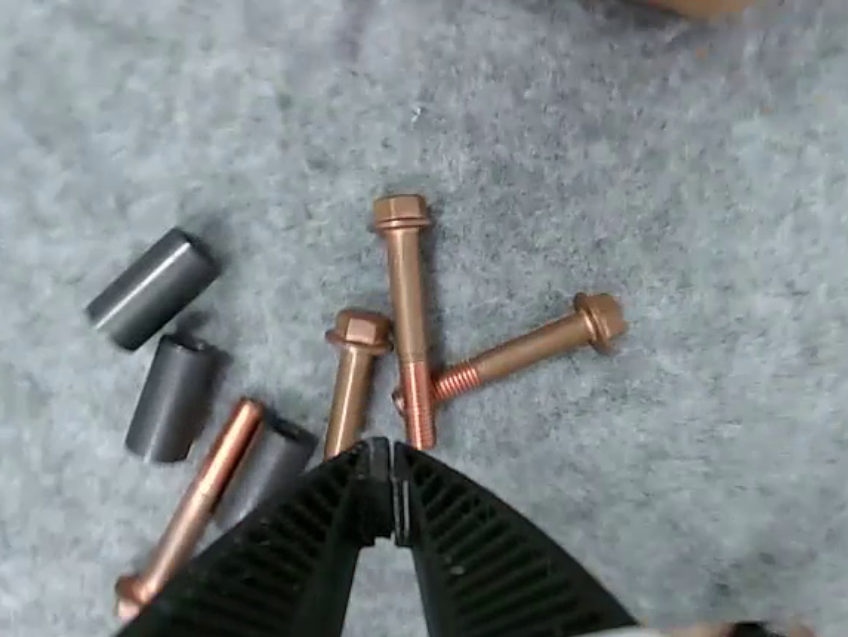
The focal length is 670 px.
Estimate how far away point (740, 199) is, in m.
0.217
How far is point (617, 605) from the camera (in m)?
0.086
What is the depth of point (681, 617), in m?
0.237
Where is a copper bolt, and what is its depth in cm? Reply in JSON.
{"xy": [176, 544], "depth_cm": 20.3}
